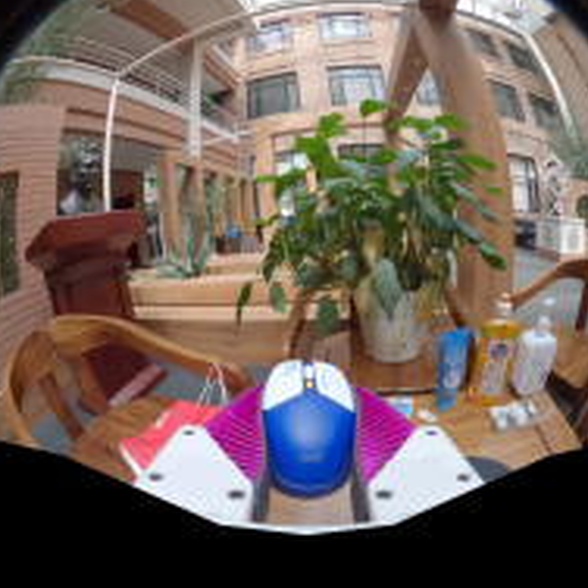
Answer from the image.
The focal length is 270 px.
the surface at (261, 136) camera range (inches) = 166
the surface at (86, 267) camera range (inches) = 43
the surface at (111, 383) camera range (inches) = 49
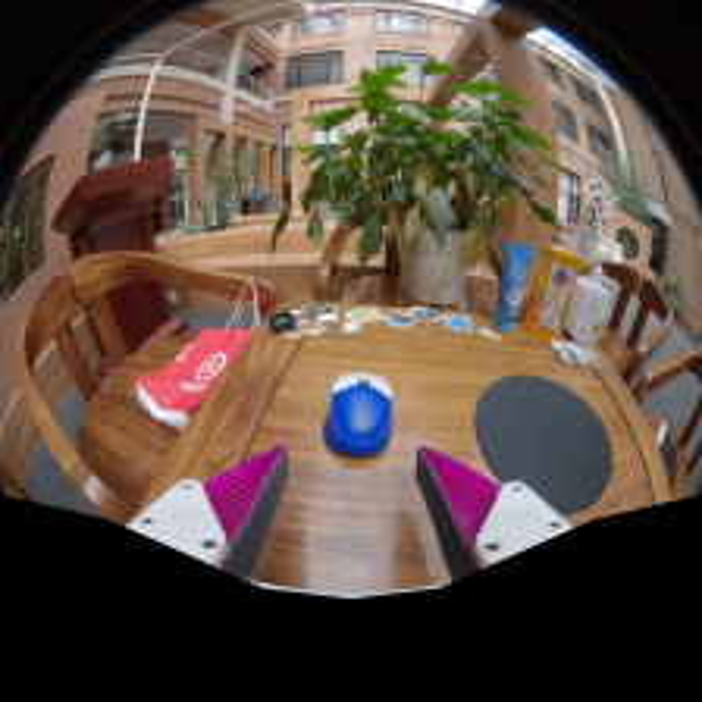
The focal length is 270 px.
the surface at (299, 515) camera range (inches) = 7
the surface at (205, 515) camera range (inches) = 3
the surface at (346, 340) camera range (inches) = 16
